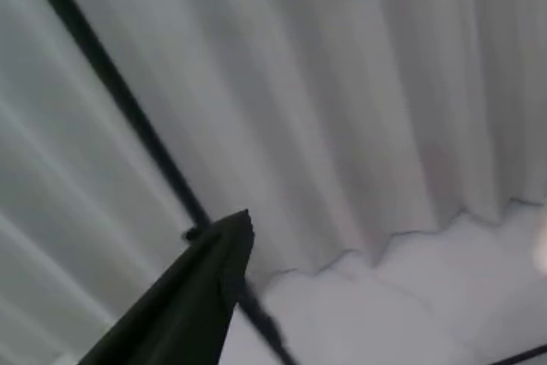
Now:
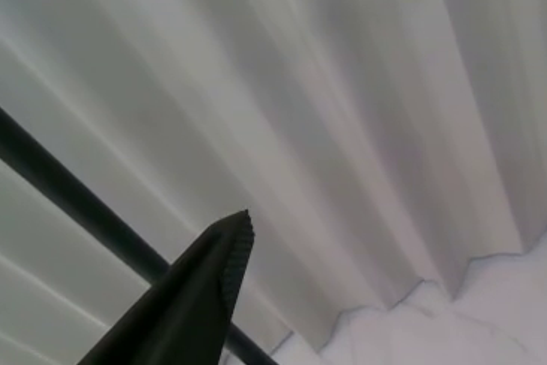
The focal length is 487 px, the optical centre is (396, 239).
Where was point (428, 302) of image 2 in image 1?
[351, 269]
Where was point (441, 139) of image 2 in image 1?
[373, 120]
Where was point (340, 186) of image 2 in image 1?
[282, 150]
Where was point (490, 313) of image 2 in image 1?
[405, 279]
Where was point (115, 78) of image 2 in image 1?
[97, 25]
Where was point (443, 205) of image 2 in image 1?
[370, 180]
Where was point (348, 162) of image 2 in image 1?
[292, 129]
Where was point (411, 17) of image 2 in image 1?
[354, 11]
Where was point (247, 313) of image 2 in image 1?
hidden
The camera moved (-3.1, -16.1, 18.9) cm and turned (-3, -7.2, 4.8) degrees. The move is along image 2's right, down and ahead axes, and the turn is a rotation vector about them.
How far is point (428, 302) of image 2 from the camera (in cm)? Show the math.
Same point in image 1: (351, 269)
Lens distortion: small
Corrected for the turn = (351, 269) rotated by (3, 7.2, -4.8) degrees = (414, 244)
Shift in y = 244 - 302 = -58 px
Pixels from centre = 244 - 239 = 5 px
Depth = (focal length × move down - pixels from centre × move ahead) / shift = (487 × (-16.1) - 5 × 18.9) / (-58) = (-7840.7 - 94.5) / (-58) = -7935.2 / (-58) = 136.8 cm
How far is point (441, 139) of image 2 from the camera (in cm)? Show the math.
Same point in image 1: (373, 120)
Lens distortion: small
Corrected for the turn = (373, 120) rotated by (3, 7.2, -4.8) degrees = (423, 92)
Shift in y = 92 - 139 = -47 px
Pixels from centre = 92 - 239 = -147 px
Depth = (focal length × move down - pixels from centre × move ahead) / shift = (487 × (-16.1) - (-147) × 18.9) / (-47) = (-7840.7 - (-2778.3)) / (-47) = -5062.4 / (-47) = 107.7 cm
